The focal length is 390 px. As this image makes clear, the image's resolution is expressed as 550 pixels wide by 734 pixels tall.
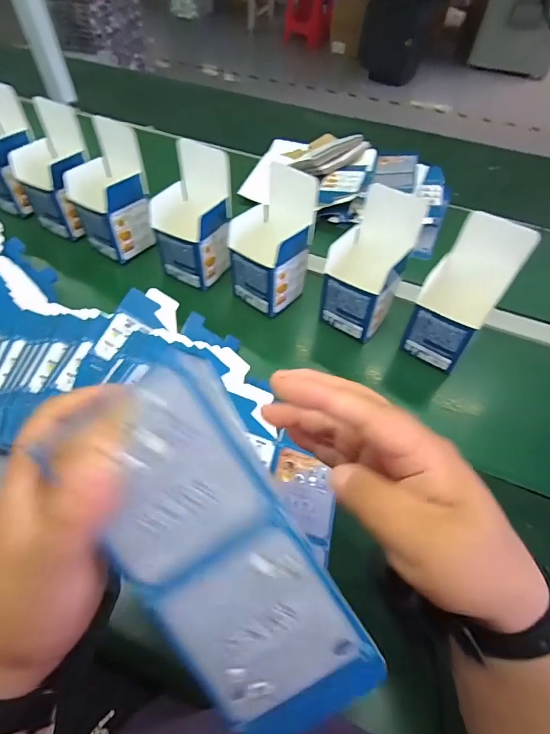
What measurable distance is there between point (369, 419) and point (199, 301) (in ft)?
1.598

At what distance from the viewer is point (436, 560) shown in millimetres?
184

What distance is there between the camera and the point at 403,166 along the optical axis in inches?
30.06

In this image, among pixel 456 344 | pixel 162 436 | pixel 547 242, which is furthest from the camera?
pixel 547 242

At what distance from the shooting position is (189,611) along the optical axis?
183 millimetres

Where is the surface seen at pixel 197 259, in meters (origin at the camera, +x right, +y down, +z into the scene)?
(-0.114, -0.159, 0.580)

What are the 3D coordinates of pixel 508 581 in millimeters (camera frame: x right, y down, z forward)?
(116, 107, 192)

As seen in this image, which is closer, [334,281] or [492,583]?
[492,583]

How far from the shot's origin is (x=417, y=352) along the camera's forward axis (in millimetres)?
552

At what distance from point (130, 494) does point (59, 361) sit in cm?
30.9

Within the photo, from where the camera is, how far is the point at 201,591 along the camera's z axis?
183 mm

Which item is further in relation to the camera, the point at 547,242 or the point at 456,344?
the point at 547,242

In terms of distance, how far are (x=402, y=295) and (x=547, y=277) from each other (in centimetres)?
57.1

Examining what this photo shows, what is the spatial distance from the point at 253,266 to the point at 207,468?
1.376 ft

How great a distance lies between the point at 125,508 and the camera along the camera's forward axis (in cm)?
17.8

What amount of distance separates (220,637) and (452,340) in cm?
44.2

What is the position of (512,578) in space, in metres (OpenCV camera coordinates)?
(0.119, 0.106, 0.193)

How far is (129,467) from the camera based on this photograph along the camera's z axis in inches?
7.00

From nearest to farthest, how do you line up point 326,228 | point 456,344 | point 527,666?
point 527,666 → point 456,344 → point 326,228

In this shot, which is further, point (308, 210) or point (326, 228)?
point (326, 228)

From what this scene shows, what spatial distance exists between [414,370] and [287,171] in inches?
12.93

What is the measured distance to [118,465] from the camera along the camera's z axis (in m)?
0.177

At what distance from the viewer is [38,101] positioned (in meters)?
0.614
